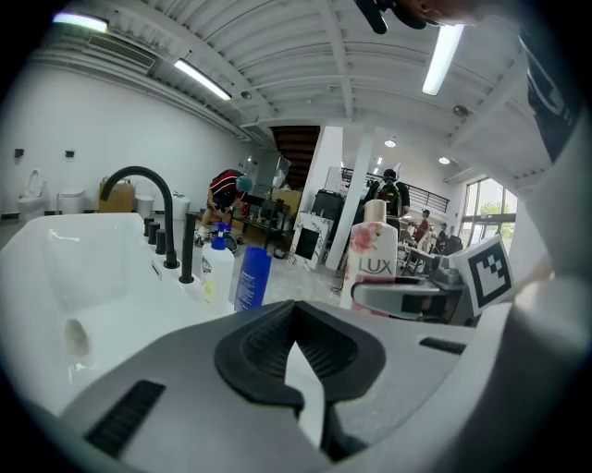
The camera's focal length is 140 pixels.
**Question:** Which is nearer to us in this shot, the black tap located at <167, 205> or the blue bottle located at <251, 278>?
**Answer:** The blue bottle.

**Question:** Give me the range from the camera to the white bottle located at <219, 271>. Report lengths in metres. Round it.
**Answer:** About 0.25 m.

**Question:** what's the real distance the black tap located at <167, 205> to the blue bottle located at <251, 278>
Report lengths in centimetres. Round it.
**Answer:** About 33 cm.

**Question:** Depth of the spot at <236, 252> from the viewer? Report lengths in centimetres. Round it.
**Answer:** About 200 cm.

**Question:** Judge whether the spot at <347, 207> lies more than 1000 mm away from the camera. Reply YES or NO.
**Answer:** YES.

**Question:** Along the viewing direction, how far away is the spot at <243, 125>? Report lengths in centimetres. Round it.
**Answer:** About 292 cm.

